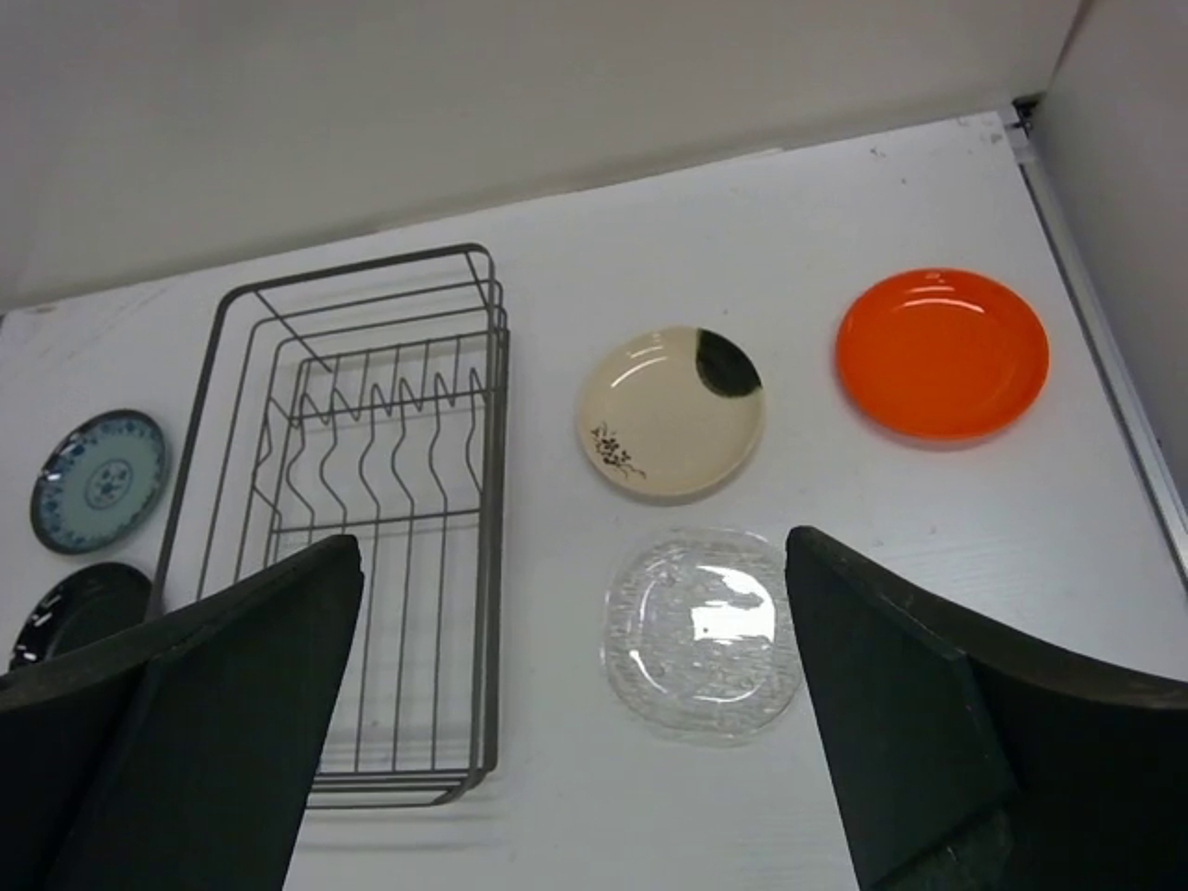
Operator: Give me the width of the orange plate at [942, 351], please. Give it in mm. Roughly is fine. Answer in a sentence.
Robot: I'd put it at 151 mm.
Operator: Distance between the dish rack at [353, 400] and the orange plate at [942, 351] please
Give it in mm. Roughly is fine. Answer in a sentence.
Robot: I'd say 510 mm.
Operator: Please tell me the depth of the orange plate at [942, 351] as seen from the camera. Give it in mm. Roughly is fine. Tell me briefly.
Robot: Estimated at 567 mm.
